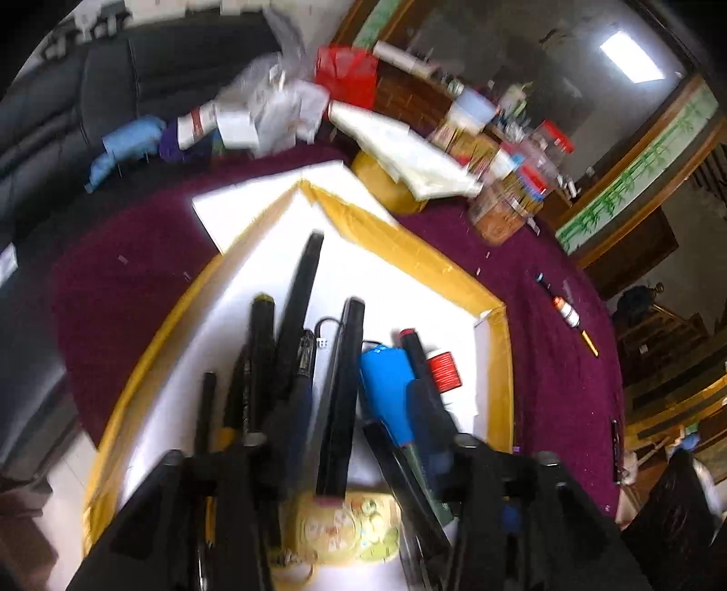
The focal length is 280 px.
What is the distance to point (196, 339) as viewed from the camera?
0.143m

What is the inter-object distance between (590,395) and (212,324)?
22.69 inches

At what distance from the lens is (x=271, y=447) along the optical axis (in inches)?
2.80

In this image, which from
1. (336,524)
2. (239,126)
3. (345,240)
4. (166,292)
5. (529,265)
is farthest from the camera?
(239,126)

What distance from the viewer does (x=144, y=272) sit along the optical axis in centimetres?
15.0

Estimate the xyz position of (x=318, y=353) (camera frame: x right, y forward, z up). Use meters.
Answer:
(-0.027, 0.181, -0.027)

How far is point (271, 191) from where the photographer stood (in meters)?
0.232

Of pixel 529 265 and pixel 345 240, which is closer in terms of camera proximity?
pixel 345 240

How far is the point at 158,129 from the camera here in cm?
54.5

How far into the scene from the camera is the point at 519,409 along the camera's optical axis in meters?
0.256

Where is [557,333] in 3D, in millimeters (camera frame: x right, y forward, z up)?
(339, 388, -34)

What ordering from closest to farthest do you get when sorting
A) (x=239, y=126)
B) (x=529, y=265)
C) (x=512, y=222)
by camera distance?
(x=512, y=222) < (x=529, y=265) < (x=239, y=126)

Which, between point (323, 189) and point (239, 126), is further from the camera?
point (239, 126)

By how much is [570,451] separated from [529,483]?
0.350 metres

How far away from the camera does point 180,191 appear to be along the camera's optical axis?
192mm

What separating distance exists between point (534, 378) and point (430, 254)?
0.704ft

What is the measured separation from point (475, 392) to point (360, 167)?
27.2 centimetres

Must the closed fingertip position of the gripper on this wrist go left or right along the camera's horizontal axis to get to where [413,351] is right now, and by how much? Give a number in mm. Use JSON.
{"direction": "right", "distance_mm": 39}

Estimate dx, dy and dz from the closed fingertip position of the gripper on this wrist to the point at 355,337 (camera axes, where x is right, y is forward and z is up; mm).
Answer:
(-2, 52, 19)

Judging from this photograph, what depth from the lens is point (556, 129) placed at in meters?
0.336

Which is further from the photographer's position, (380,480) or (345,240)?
(345,240)

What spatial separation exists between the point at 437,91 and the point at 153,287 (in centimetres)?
134.0

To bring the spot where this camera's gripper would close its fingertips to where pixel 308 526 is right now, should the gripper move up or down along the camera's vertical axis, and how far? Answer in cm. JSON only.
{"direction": "down", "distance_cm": 7.1}

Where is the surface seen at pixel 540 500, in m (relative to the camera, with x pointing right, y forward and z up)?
(0.049, 0.050, -0.050)

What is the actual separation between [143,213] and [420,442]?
249mm

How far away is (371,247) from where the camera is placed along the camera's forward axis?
242mm

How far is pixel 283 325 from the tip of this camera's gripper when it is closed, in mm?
66
